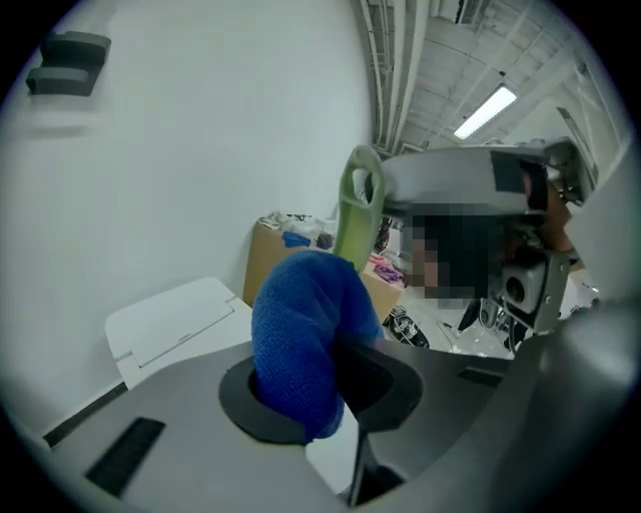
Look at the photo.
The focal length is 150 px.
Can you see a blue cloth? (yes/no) yes
